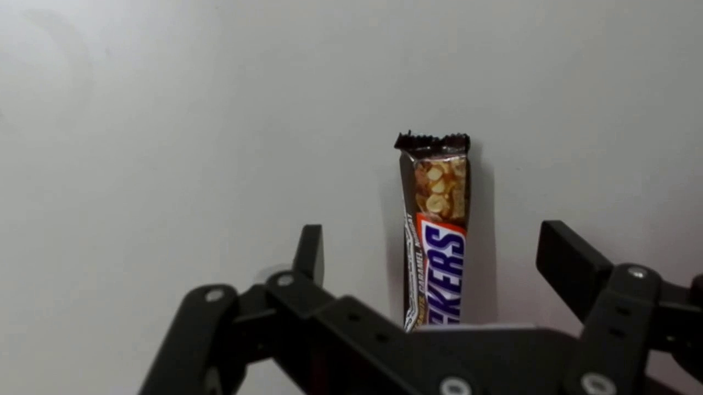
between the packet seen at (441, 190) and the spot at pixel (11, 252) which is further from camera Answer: spot at pixel (11, 252)
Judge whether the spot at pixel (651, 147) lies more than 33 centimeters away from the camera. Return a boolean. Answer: false
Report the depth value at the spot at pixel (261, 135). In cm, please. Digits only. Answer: 19.1
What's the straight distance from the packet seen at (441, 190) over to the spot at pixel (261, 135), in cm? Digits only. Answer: 8.8
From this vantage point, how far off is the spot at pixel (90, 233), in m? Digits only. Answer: 0.203
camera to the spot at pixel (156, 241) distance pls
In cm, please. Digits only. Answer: 20.3
